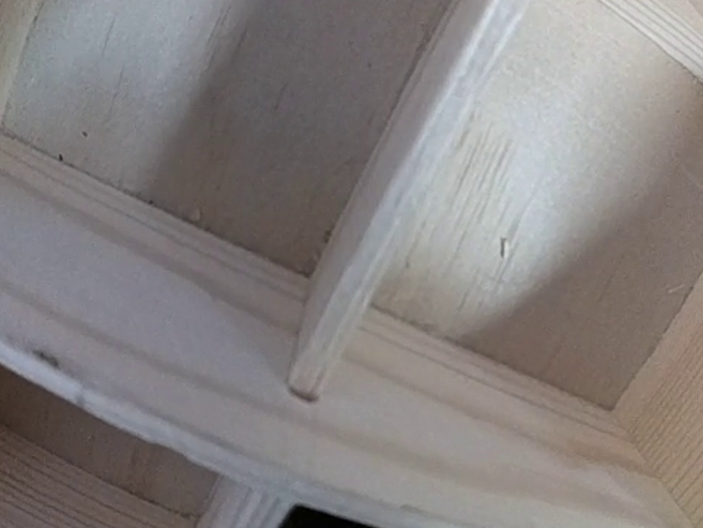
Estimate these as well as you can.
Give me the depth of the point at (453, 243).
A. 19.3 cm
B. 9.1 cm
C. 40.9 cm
B
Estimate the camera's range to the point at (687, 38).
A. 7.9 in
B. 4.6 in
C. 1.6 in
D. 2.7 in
D
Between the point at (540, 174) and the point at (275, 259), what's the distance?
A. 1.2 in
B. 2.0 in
B
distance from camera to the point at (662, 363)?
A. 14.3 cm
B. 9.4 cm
B
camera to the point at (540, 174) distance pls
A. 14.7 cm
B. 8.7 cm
B
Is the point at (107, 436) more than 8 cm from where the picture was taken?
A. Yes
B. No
A
